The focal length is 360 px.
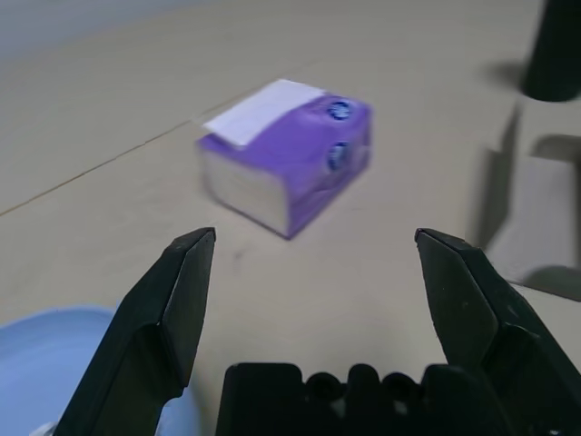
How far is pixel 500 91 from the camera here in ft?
1.333

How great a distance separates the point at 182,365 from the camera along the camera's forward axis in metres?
0.086

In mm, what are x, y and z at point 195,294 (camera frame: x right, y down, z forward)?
(-27, 22, 101)

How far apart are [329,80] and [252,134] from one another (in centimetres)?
25.4

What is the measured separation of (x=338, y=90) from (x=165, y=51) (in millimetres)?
380

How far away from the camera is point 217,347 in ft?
0.721

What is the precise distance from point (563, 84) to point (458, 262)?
0.386 m

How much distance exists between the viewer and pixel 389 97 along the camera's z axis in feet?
1.394

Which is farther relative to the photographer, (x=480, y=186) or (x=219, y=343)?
(x=480, y=186)

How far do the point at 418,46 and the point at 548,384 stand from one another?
1.846 feet

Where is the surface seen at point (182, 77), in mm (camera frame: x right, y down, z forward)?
(-168, -217, 550)

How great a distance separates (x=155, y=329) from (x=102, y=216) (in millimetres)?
289

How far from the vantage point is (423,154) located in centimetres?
33.7

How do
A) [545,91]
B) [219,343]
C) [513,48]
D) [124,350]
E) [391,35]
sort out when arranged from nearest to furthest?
1. [124,350]
2. [219,343]
3. [545,91]
4. [513,48]
5. [391,35]

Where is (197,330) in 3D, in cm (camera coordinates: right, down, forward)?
(-2.7, 3.2, 10.1)

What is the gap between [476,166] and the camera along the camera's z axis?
315 millimetres

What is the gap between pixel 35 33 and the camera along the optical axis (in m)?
0.931

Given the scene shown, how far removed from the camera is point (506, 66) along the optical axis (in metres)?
0.449

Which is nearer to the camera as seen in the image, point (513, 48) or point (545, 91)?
point (545, 91)

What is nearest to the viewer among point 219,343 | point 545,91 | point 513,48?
point 219,343

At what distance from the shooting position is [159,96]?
0.507 meters

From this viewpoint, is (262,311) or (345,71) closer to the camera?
(262,311)

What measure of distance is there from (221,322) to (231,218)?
0.098m
